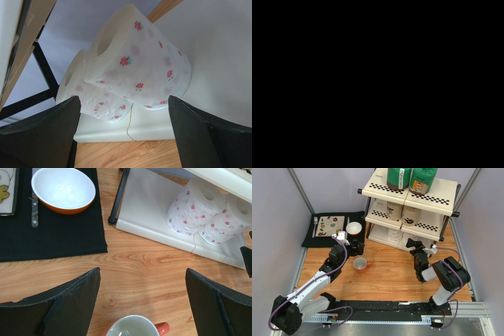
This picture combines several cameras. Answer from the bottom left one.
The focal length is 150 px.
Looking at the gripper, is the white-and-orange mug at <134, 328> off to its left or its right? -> left
